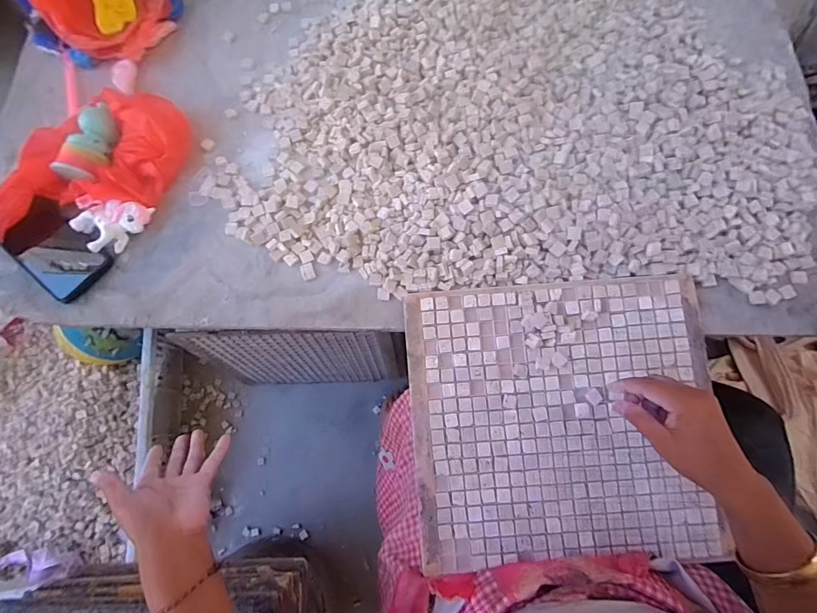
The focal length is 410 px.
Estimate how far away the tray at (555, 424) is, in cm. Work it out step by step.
Endpoints: (409, 388), (710, 388)
True size ≈ 34.5 cm
Apparent size = 710 - 409 = 301 px
Depth = focal length · true size / apparent size = 410 · 34.5 / 301 = 47.0 cm
